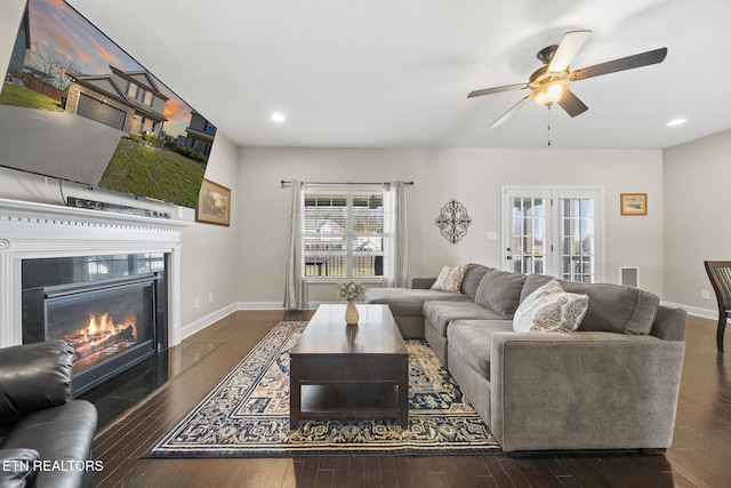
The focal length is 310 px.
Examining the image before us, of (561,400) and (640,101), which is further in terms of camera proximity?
(640,101)

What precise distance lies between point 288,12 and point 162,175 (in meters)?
1.88

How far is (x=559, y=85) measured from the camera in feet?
7.77

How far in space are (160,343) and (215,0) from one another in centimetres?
310

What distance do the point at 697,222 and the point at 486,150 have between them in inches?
132

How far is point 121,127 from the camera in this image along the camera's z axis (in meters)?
2.31

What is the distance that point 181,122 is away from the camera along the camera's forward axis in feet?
9.73

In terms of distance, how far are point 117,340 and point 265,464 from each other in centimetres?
204

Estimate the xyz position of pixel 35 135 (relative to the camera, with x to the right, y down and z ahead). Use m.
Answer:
(-1.89, -0.62, 1.77)

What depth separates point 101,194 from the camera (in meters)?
2.51

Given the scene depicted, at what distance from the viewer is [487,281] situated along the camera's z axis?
10.9 feet

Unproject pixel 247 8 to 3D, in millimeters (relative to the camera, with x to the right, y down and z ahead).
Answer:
(-791, -1574, 2066)

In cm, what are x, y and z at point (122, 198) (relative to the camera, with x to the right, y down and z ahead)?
(-220, -41, 280)

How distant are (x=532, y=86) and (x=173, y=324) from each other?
4.11m

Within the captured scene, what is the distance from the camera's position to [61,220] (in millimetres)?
2102

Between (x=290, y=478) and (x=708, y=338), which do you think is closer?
(x=290, y=478)

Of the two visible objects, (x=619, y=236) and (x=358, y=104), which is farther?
(x=619, y=236)

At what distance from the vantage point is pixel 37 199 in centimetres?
201

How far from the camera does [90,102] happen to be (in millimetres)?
2041

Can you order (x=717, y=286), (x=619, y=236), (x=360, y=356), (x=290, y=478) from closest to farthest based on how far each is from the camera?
1. (x=290, y=478)
2. (x=360, y=356)
3. (x=717, y=286)
4. (x=619, y=236)

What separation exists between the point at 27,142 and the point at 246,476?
2184 mm

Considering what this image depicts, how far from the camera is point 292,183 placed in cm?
508

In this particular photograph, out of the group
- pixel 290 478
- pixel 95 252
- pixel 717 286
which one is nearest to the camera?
pixel 290 478
